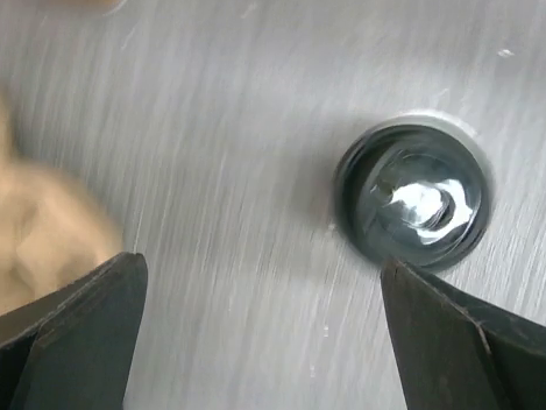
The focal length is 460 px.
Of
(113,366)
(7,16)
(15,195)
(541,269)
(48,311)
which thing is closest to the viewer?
(48,311)

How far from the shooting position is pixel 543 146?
34.7 centimetres

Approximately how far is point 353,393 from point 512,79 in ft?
0.892

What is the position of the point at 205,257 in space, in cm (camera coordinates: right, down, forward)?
(-5.2, 4.1, 35.1)

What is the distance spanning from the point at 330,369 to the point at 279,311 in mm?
62

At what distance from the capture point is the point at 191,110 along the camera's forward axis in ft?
1.115

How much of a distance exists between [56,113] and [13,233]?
3.64 inches

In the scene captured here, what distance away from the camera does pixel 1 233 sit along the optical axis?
1.033ft

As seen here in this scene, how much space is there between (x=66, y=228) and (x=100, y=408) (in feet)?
0.646

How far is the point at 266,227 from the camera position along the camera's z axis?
1.147 ft

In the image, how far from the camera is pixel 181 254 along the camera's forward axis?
0.350 m

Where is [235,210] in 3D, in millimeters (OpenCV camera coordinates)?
(-28, 4, 348)

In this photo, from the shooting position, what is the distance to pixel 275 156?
1.130 feet

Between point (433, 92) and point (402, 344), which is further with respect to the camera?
point (433, 92)

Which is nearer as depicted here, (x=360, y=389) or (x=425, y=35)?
(x=425, y=35)

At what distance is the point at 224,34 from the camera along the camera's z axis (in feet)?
1.098

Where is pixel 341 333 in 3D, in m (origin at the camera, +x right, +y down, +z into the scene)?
(0.054, 0.101, 0.359)

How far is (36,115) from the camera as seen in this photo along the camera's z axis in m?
0.338

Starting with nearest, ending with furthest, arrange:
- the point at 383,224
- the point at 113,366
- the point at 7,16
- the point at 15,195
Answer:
the point at 113,366
the point at 383,224
the point at 15,195
the point at 7,16

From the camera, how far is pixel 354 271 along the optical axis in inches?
13.94

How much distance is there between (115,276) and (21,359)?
0.149ft

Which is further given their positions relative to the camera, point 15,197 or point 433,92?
point 433,92

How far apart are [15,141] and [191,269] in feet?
0.533
